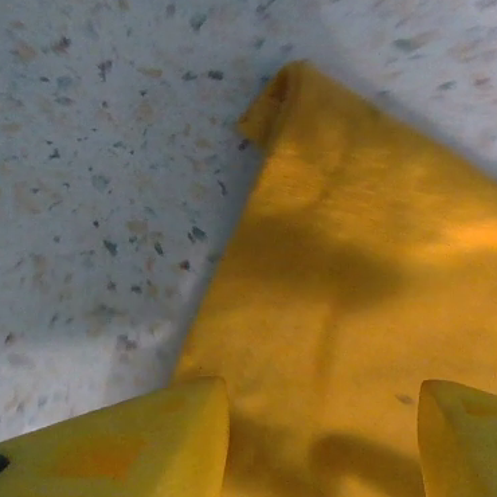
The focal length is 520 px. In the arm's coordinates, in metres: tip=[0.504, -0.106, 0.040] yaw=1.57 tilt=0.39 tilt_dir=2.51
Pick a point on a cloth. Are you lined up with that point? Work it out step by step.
Cloth: at (383, 269)
Where the gripper would land: (303, 365)
Offset right in the image ≈ 0.017 m
Offset up in the image ≈ 0.020 m
Image right, in the arm's axes = (cos(yaw), sin(yaw)) = (cos(1.57), sin(1.57)) = (0.001, 1.000)
Image up, in the arm's axes = (-sin(yaw), cos(yaw)) = (-1.000, 0.001)
Move = offset right · image right + offset up · image up = 0.017 · (0.001, 1.000) + 0.020 · (-1.000, 0.001) = (-0.020, 0.017) m
Goal = tip + move = (0.504, -0.106) + (-0.020, 0.017) = (0.484, -0.089) m
Distance to move = √((-0.020)² + 0.017²) = 0.026 m
Lined up (within 0.02 m)? 0.026 ≥ 0.02, so no
